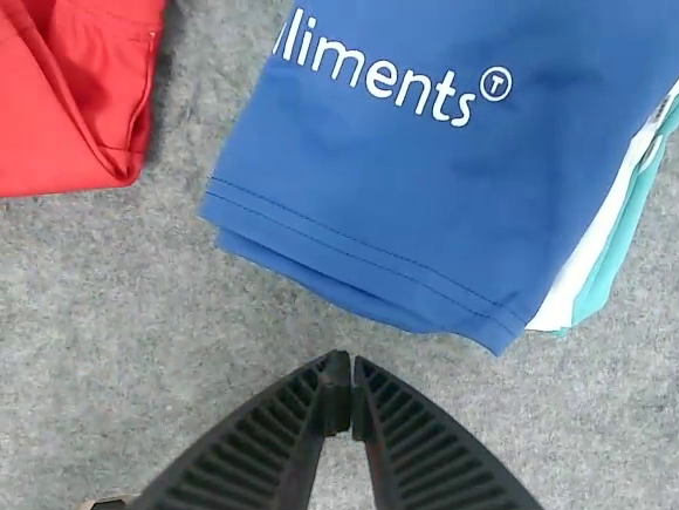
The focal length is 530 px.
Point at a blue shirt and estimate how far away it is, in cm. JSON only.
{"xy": [468, 176], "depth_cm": 20.7}
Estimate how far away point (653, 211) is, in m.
0.279
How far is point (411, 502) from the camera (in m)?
0.085
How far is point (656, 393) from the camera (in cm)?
29.8
